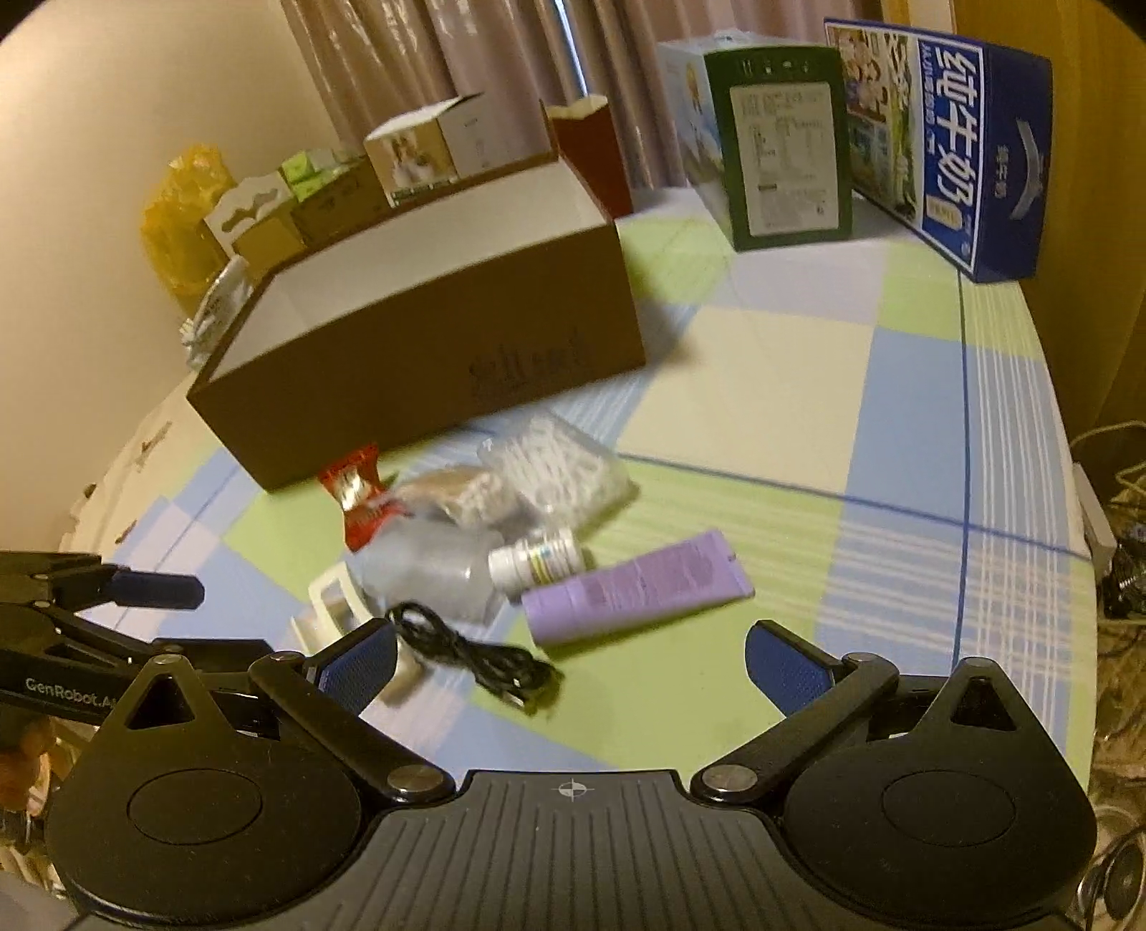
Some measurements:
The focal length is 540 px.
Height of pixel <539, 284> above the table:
9.0 cm
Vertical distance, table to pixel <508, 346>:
5.1 cm
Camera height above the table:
24.5 cm
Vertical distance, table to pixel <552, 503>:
1.8 cm
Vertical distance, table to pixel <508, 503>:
2.5 cm
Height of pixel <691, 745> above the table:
0.0 cm
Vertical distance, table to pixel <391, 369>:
6.5 cm
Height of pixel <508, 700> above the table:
0.0 cm
